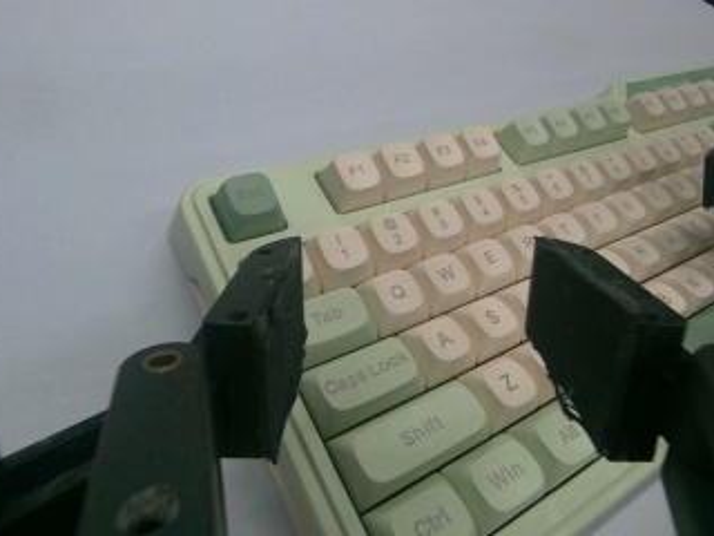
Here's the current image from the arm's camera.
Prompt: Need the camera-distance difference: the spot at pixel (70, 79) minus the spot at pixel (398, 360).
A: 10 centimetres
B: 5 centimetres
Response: A: 10 centimetres

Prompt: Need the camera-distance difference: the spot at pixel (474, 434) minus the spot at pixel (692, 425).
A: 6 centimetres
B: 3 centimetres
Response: A: 6 centimetres

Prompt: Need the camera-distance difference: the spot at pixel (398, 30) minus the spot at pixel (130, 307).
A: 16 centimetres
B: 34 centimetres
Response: A: 16 centimetres

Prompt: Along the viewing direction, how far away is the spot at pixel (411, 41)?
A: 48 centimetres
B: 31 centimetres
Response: B: 31 centimetres

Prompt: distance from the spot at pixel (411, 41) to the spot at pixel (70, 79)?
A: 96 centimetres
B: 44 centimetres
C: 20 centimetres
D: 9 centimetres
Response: C: 20 centimetres

